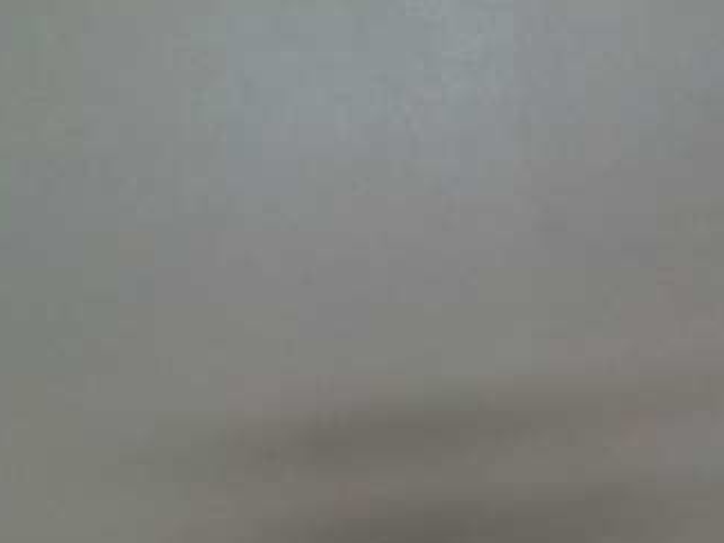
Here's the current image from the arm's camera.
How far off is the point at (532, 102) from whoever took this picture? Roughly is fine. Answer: Close to 57 cm.
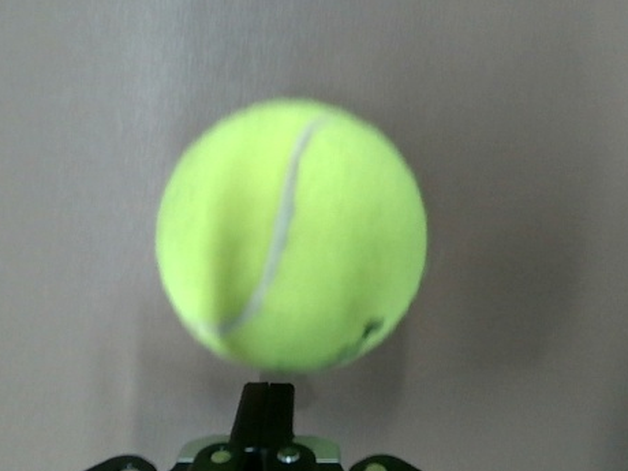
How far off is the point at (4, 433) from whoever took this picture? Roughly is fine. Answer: Close to 17 cm.
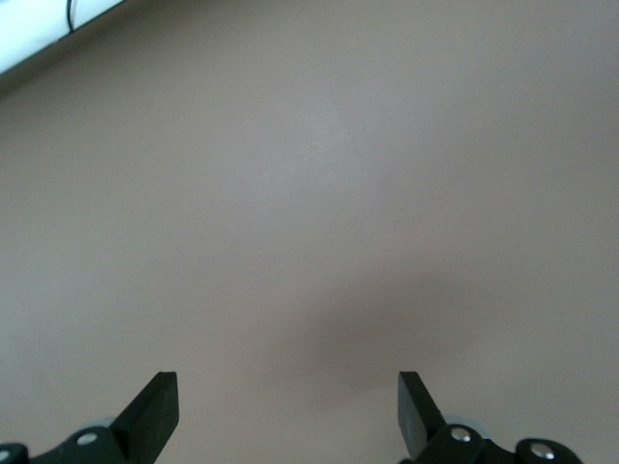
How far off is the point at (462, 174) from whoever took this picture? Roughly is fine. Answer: Close to 53 cm.
